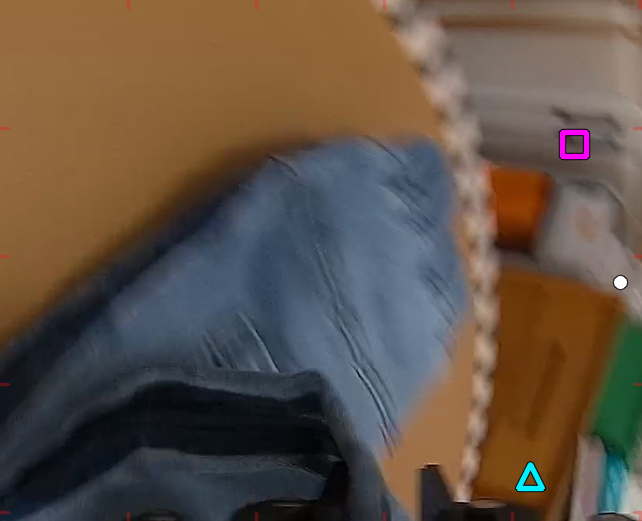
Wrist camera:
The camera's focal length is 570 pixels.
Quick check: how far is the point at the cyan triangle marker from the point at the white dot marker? roughly 47.2 centimetres
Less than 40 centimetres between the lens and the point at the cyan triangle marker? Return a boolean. false
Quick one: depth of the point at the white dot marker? It's 112.0 centimetres away.
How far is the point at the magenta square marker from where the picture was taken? The depth is 128.8 centimetres.
